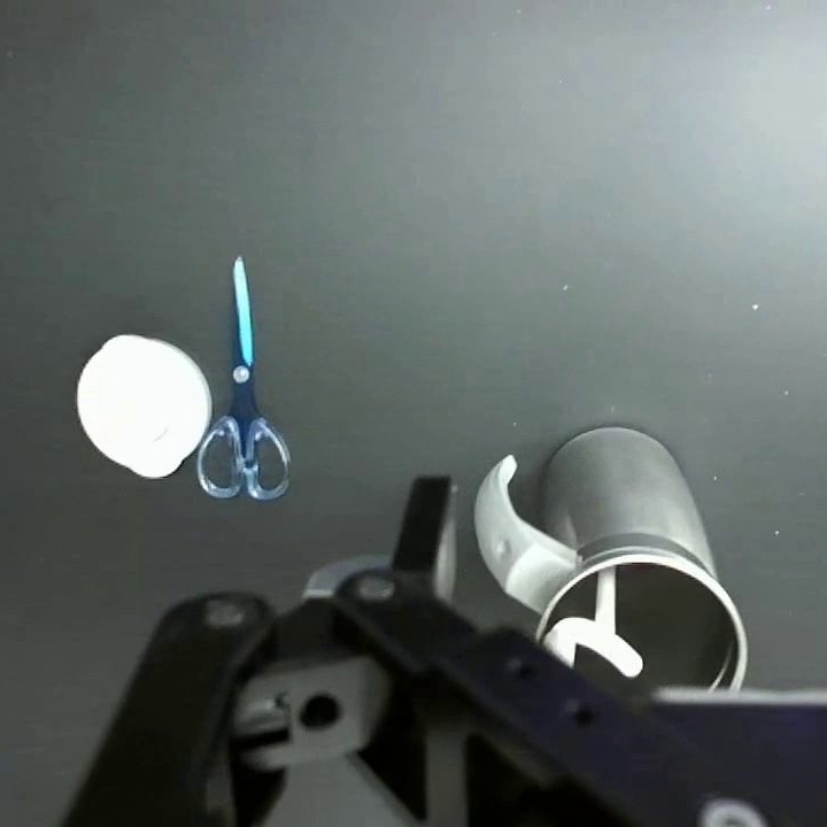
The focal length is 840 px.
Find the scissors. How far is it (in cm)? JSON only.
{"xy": [242, 429], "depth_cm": 57.0}
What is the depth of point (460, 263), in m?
0.55
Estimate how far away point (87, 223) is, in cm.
55.1
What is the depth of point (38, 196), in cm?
54.9
